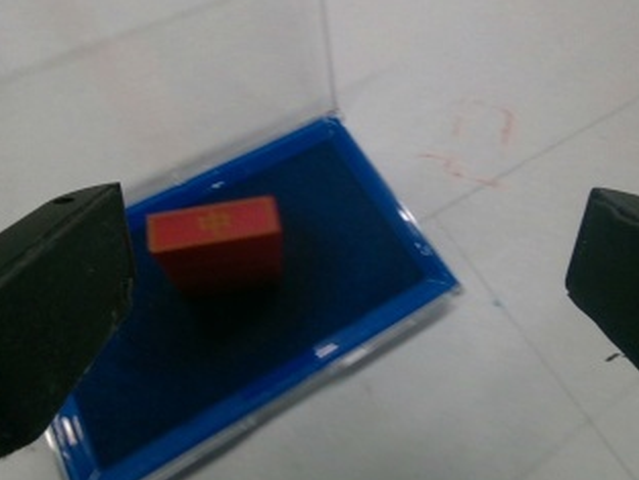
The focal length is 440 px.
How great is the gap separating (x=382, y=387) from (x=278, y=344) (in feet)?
0.134

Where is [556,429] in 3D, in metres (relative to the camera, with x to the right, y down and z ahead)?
(0.082, 0.066, 0.152)

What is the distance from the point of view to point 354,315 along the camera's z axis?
0.148m

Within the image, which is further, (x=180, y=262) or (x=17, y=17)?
(x=17, y=17)

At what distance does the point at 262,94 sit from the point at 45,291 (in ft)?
0.515

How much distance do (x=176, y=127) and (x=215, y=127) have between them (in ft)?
0.054

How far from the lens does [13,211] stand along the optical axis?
172mm

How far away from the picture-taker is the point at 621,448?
15.1cm

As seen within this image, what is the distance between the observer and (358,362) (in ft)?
0.515

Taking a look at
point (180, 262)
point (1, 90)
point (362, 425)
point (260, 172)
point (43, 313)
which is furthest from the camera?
point (1, 90)

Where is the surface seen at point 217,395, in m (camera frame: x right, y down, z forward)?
(-0.032, 0.048, 0.136)

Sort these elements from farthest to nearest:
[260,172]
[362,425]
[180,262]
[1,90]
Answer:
[1,90], [260,172], [362,425], [180,262]

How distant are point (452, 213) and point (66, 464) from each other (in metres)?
0.159

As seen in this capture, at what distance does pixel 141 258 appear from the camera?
0.152 metres

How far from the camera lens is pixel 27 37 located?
0.674 feet

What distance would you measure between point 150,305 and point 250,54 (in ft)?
0.424

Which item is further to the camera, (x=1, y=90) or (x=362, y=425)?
(x=1, y=90)

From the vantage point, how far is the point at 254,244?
0.395 feet

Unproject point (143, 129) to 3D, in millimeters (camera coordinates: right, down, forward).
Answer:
(-76, -47, 191)

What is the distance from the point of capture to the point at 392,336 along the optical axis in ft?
0.489

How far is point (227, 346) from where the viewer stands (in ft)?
0.469

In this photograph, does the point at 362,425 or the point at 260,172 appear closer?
the point at 362,425

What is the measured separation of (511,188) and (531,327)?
0.197ft
